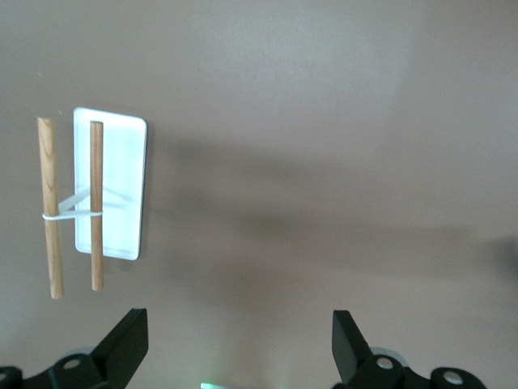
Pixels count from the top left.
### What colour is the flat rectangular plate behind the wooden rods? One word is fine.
White

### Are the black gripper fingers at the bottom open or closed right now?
Wide open

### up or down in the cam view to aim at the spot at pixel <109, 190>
up

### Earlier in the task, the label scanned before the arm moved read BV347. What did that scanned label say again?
The scanned label read BV347.

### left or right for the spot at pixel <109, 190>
left

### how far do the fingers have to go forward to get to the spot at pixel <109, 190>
0.336 metres

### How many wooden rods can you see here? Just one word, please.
Two

